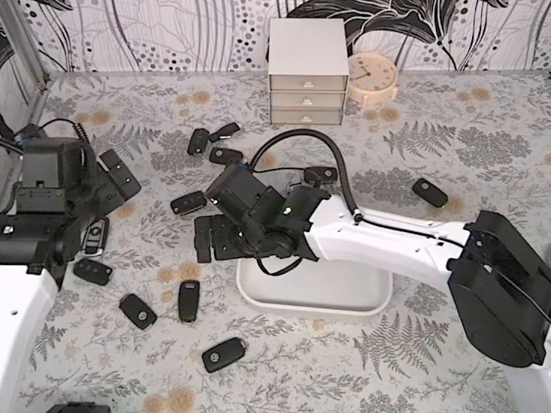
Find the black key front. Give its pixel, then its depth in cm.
(219, 356), 83.2 cm
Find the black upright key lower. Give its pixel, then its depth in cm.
(189, 290), 90.3 cm
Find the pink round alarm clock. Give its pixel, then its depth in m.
(370, 75), 1.196 m
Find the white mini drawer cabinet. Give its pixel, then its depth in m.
(308, 56), 1.069 m
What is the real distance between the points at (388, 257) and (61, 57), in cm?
94.4
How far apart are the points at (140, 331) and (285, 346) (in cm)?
23.0
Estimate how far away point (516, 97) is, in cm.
119.2
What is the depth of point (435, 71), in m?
1.27
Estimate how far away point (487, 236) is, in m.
0.52
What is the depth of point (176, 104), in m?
1.18
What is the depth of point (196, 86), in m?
1.22
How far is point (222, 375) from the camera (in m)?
0.83
